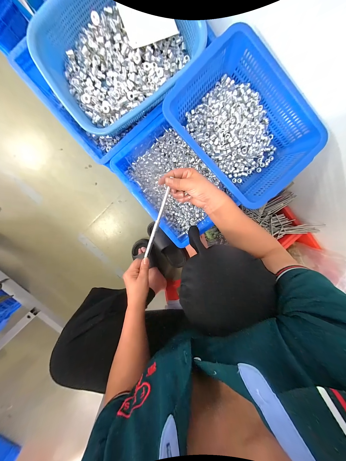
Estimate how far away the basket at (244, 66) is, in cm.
34.7
